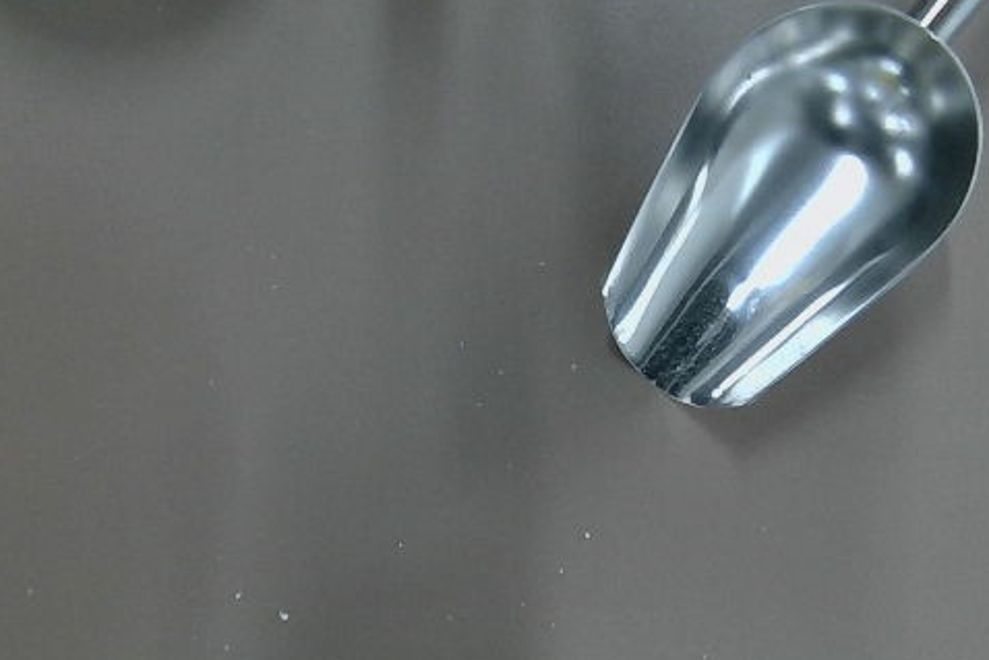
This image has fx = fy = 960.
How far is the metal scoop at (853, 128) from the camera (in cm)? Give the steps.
True size ≈ 17.0 cm
Edge pixels: (625, 358), (977, 5)
Apparent size = √((977 − 625)² + (358 − 5)²) = 499 px
Distance from the camera = focal length × true size ÷ apparent size = 960 × 17.0 ÷ 499 = 32.7 cm
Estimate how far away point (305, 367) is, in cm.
36.9
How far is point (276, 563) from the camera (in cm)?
36.3
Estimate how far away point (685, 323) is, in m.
0.346
